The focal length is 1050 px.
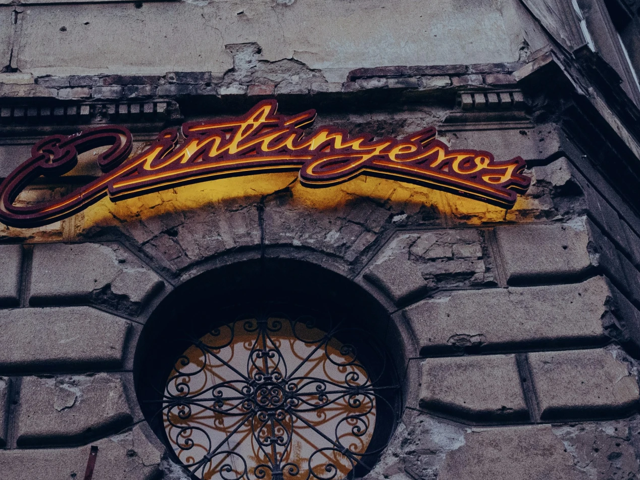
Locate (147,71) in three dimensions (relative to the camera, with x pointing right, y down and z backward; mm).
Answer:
(-1181, -1153, -7121)

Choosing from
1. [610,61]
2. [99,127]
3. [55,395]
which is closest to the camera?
[55,395]

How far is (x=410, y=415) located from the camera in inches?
226

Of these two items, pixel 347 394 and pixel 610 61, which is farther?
pixel 610 61

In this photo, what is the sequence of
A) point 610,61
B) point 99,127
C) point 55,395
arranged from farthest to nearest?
point 610,61 → point 99,127 → point 55,395

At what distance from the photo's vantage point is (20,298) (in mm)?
5899

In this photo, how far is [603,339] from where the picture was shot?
6.00 metres

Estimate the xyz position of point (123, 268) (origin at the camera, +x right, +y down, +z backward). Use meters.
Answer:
(-1.14, 0.17, -6.08)

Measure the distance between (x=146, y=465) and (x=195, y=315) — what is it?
114 cm

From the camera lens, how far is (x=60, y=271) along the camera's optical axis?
6030mm

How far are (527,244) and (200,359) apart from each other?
80.5 inches

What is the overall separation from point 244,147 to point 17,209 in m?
1.41

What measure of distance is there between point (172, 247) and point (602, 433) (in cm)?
259

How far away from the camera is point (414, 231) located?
6435 millimetres

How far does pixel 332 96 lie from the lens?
22.7 ft

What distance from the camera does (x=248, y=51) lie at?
7293 millimetres

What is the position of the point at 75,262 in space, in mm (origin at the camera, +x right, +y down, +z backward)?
(-1427, 136, -6070)

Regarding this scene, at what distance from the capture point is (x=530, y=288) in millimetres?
6184

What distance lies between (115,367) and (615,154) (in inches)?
145

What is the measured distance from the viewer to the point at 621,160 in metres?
7.31

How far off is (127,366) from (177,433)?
49 cm

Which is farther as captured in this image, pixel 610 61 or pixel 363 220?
pixel 610 61

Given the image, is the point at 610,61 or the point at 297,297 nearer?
the point at 297,297
